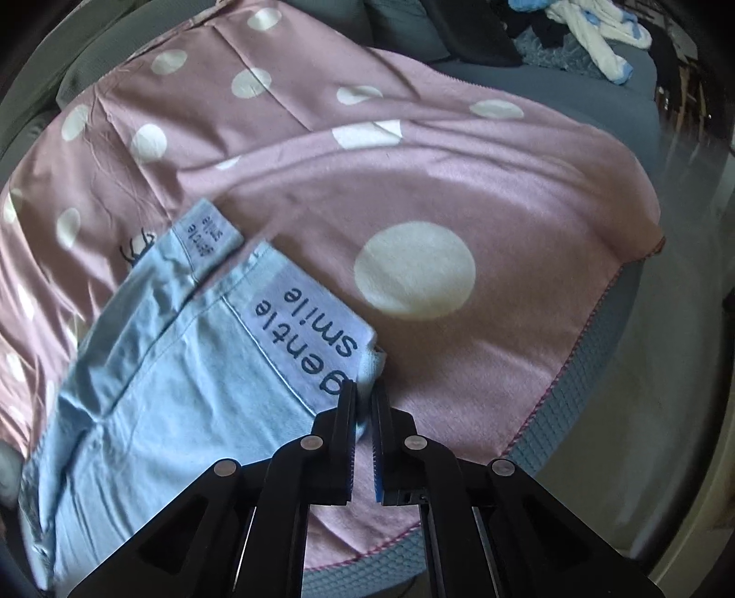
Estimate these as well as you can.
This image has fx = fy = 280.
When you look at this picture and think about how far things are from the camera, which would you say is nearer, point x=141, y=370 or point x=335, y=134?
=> point x=141, y=370
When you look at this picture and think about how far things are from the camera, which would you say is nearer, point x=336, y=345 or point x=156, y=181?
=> point x=336, y=345
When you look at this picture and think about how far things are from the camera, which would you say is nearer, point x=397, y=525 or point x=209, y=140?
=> point x=397, y=525
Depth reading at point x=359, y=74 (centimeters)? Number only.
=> 31.2
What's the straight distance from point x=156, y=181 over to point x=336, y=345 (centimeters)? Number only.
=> 40.6
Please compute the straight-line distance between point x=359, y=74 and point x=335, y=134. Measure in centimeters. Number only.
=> 19.7
